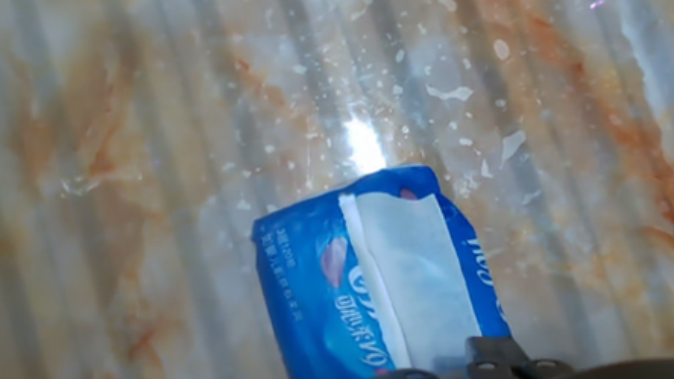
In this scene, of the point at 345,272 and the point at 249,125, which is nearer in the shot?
the point at 345,272

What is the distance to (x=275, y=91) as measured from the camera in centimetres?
37.1

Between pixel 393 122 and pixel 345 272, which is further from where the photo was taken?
pixel 393 122

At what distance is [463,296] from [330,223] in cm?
6.8

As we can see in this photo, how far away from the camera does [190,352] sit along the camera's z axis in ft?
1.171

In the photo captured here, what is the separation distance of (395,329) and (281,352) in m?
0.060

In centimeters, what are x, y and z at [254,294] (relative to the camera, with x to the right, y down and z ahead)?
(-4.3, 5.5, 35.9)

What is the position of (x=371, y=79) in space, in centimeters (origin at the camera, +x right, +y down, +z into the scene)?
(1.9, -6.0, 37.1)

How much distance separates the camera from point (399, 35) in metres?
0.373

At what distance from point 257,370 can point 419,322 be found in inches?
4.10

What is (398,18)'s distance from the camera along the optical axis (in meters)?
0.375

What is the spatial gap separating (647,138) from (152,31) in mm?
273

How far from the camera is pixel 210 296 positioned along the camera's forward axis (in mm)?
360

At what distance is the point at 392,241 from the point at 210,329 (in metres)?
0.116

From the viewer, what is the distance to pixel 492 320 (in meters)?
0.316

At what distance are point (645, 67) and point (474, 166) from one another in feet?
0.361

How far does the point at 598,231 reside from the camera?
360 millimetres

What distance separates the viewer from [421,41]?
1.224 ft

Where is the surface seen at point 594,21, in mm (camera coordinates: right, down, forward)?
(142, -92, 372)

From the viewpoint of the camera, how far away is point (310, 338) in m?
0.304
